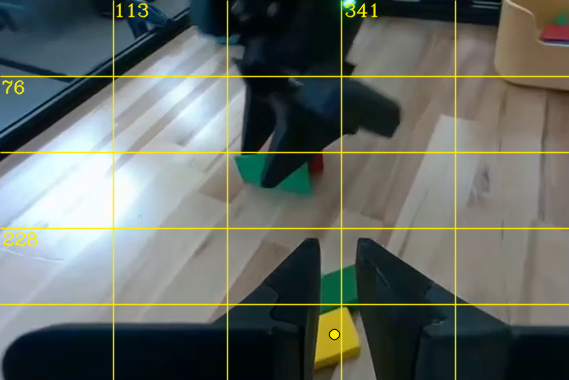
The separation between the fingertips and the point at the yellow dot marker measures 11 centimeters.
